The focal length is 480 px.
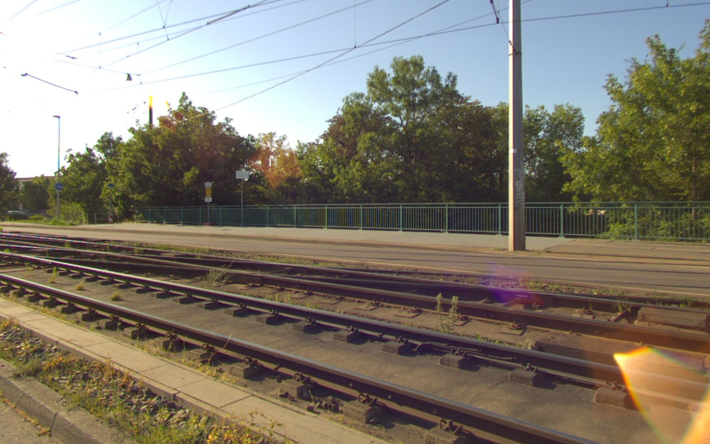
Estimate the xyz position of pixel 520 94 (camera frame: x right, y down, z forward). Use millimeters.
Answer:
(4874, -3669, 14403)

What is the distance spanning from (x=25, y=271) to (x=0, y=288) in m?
2.09

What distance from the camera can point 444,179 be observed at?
1627 inches

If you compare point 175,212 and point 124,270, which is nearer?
point 124,270

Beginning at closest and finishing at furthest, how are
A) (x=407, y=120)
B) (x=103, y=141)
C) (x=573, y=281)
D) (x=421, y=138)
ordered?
(x=573, y=281), (x=407, y=120), (x=421, y=138), (x=103, y=141)

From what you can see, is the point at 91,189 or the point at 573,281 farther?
the point at 91,189

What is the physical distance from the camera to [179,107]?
40.6 m

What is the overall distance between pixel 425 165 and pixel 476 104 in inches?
334

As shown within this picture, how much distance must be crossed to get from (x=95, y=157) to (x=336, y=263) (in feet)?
157

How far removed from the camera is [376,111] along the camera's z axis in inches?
1788

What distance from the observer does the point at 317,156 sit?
43389 mm

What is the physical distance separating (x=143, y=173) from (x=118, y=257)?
27807mm

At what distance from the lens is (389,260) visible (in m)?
11.7

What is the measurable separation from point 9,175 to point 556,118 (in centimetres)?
6309

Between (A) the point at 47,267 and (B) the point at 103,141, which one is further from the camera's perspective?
(B) the point at 103,141

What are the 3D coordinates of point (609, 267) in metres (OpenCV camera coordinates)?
(5.20, 0.90, 10.27)

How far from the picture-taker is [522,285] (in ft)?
26.4

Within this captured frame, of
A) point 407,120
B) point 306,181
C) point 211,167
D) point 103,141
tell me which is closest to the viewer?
point 211,167

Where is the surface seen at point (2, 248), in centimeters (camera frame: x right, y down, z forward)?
(-1171, 86, 1549)

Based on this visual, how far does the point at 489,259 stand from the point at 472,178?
29662 mm

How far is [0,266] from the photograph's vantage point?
10860mm

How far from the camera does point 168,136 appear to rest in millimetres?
34743

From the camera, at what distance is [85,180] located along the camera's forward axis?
51840 mm
